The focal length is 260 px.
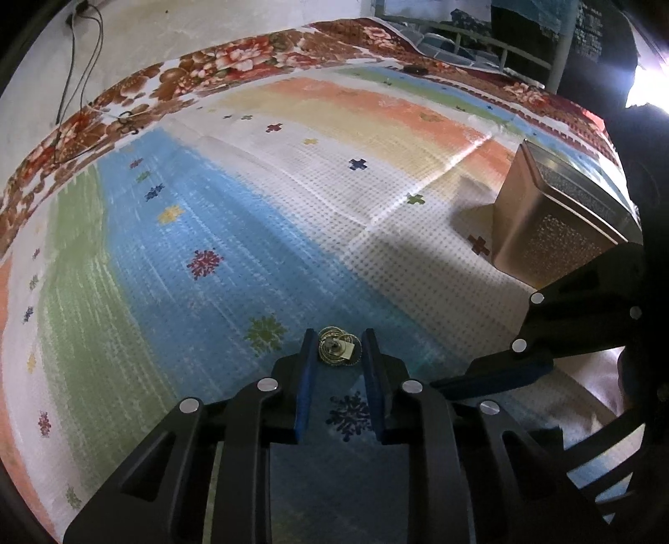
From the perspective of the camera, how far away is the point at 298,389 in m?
0.077

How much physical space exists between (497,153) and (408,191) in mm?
187

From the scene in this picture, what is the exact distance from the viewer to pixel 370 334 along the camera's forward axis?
11.1cm

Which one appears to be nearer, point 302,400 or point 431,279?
point 302,400

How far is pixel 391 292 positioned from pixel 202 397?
0.111 metres

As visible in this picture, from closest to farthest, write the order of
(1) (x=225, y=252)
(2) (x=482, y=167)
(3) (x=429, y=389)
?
1. (3) (x=429, y=389)
2. (1) (x=225, y=252)
3. (2) (x=482, y=167)

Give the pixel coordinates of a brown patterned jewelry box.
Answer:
(560, 226)

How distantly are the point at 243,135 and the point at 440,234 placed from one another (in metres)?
0.225

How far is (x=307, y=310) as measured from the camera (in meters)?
0.127

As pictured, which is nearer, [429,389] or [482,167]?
[429,389]

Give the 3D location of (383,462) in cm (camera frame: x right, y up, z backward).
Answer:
(1.9, -7.9, -8.8)

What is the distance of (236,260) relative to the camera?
0.467 ft

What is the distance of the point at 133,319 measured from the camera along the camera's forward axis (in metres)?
0.116

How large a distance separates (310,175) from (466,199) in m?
0.131

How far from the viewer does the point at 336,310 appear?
0.420ft

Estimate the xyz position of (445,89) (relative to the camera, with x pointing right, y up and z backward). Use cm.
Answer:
(24.7, 43.3, -44.2)

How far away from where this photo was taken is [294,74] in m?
0.436

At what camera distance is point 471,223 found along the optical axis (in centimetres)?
17.5
